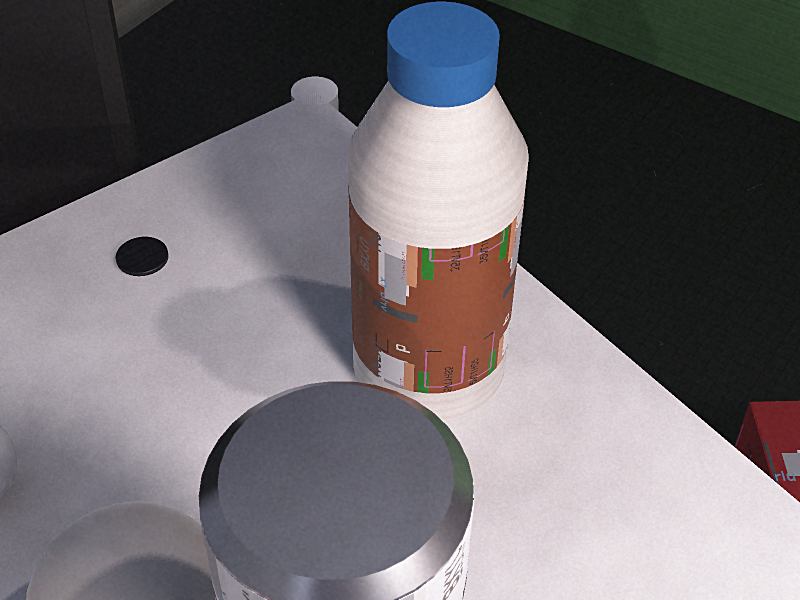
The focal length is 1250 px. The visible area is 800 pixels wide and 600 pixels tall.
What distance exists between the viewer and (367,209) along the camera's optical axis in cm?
35.8

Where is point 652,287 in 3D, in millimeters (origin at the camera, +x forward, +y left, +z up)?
(911, -184, 9)

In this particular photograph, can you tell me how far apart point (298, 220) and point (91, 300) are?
3.30 inches

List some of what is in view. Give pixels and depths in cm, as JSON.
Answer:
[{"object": "bottle", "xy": [436, 214], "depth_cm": 34.7}]

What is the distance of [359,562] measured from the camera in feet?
0.741

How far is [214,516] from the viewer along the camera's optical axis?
23.4 centimetres

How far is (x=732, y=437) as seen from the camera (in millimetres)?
819

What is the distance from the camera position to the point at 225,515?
9.15 inches

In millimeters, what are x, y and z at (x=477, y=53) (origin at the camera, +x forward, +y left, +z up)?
(328, -20, 65)

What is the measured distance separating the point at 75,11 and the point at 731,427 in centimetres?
52.3

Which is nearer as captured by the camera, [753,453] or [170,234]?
[170,234]

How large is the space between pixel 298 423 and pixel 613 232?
0.730m

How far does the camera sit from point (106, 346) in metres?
0.436

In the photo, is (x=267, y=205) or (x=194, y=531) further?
(x=267, y=205)

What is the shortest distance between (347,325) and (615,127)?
64.1cm

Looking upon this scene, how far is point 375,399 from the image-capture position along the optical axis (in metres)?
0.251

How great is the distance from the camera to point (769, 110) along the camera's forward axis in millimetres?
1052

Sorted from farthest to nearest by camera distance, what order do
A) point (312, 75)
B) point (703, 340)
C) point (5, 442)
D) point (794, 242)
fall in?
point (312, 75) > point (794, 242) > point (703, 340) > point (5, 442)
